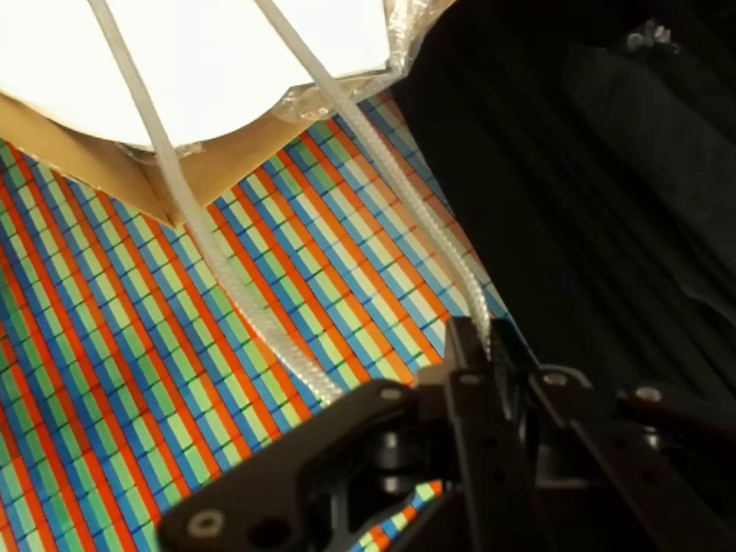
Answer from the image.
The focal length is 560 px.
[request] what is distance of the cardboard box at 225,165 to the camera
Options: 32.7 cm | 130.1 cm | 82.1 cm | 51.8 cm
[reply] 51.8 cm
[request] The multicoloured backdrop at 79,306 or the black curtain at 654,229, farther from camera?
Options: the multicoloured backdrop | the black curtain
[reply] the multicoloured backdrop
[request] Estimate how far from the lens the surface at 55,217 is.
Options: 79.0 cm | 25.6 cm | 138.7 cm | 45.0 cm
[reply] 79.0 cm
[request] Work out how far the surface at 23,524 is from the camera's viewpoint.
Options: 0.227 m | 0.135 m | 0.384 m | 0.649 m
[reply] 0.649 m
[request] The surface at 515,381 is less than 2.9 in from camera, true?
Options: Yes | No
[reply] No
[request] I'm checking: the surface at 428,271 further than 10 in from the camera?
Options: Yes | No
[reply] Yes
